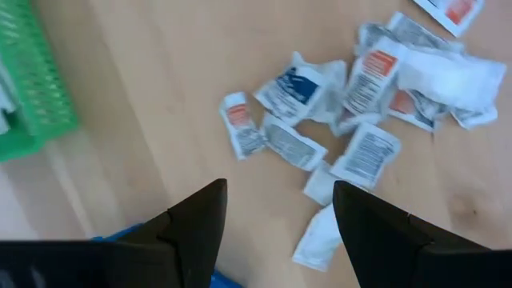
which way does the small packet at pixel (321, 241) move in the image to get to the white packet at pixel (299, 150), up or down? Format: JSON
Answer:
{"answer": "up"}
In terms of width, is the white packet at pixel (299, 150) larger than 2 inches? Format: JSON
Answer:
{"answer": false}
